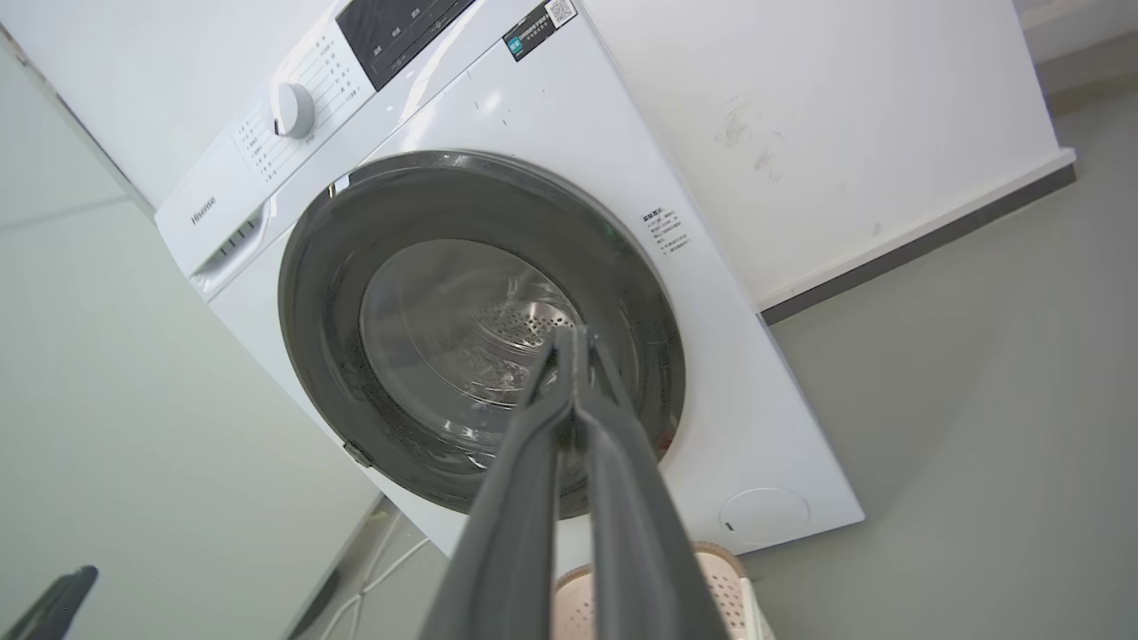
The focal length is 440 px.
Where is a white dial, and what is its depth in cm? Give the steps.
Location: (290, 100)
Edge pixels: (287, 136), (294, 85)
Size in the image = sqrt((294 - 287)^2 + (136 - 85)^2) = 51 px
True size ≈ 5.1 cm
Distance from the camera = focal length * true size / size in the image = 440 * 5.1 / 51 = 44.0 cm
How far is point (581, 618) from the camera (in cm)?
59.0
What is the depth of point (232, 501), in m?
1.10
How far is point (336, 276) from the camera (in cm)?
50.3
